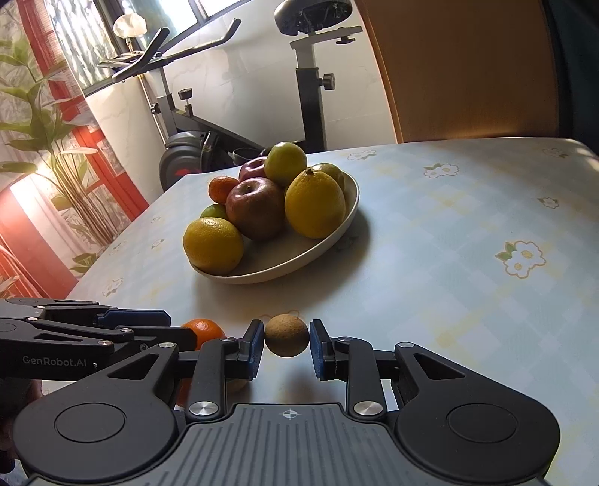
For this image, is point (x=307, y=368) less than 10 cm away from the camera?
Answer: No.
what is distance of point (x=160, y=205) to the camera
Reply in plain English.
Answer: Estimated at 57.5 cm.
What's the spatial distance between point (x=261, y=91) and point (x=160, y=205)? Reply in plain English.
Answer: Approximately 74.9 cm.
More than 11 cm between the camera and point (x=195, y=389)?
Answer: No.
